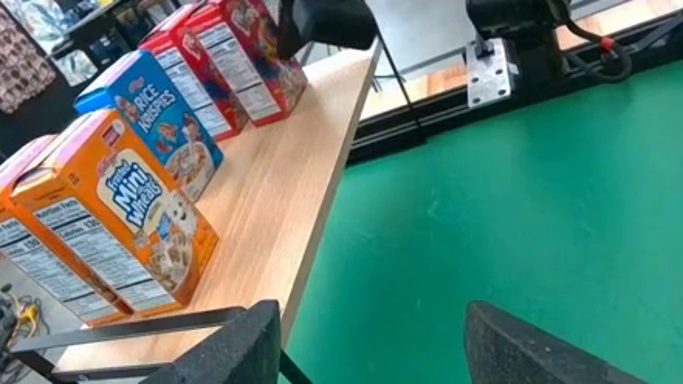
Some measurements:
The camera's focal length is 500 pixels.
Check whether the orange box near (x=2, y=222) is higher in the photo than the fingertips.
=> yes
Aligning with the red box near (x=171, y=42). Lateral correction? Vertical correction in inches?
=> 6.3 in to the left / 2.5 in up
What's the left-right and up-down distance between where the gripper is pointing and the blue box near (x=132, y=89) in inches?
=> 6.8 in to the left / 1.1 in up
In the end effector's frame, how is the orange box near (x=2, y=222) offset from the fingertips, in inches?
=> 8.4 in to the left / 1.7 in down / 7.7 in forward
